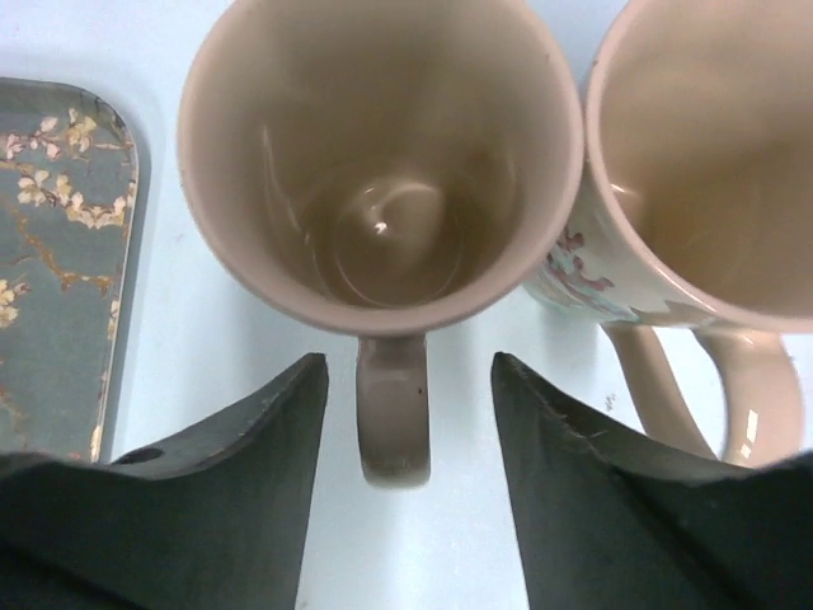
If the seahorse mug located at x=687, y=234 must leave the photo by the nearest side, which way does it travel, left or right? right
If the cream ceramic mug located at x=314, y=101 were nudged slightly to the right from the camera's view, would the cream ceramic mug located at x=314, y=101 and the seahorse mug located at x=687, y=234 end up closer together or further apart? closer together
